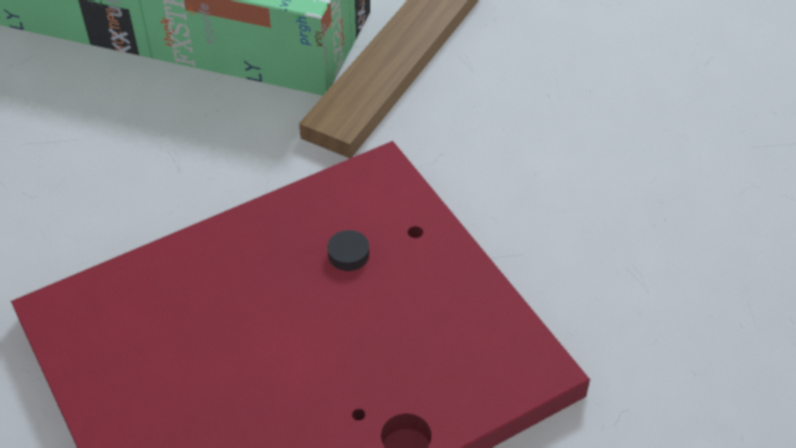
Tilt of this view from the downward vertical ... 41°
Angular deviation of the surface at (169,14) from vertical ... 0°
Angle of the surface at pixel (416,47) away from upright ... 90°
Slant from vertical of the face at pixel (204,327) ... 90°
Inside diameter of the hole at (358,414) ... 0.2 inches
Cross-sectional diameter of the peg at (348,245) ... 0.7 inches
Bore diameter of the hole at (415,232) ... 0.3 inches
